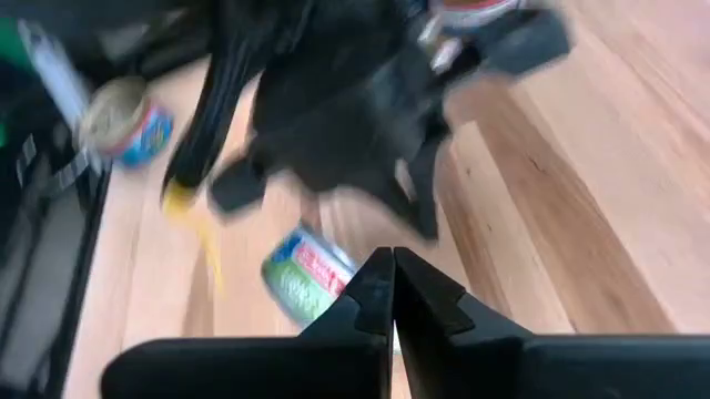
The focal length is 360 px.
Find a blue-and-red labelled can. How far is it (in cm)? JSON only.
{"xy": [127, 123], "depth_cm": 34.7}
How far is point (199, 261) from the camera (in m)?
0.289
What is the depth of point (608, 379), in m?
0.036
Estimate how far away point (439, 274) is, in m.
0.085
